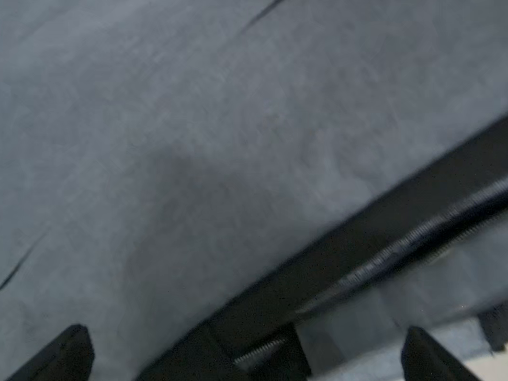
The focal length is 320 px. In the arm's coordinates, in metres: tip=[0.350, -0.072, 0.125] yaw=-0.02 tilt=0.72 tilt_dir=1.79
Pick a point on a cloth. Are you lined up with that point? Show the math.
Cloth: pixel (182, 129)
Where the gripper would land, going straight down: (289, 292)
Error right in the image ≈ -0.041 m
Error up in the image ≈ 0.076 m
Image right, in the arm's axes = (cos(yaw), sin(yaw)) = (cos(-0.02), sin(-0.02)) = (1.000, -0.020)
Image up, in the arm's axes = (-sin(yaw), cos(yaw)) = (0.020, 1.000)
Move = error right * image right + error up * image up = -0.041 * (1.000, -0.020) + 0.076 * (0.020, 1.000) = (-0.039, 0.077) m
New position = tip + move = (0.350, -0.072) + (-0.039, 0.077) = (0.311, 0.005) m
Distance to move = sqrt((-0.039)^2 + 0.077^2) = 0.086 m
Lined up (within 0.02 m)? 0.086 >= 0.02, so no
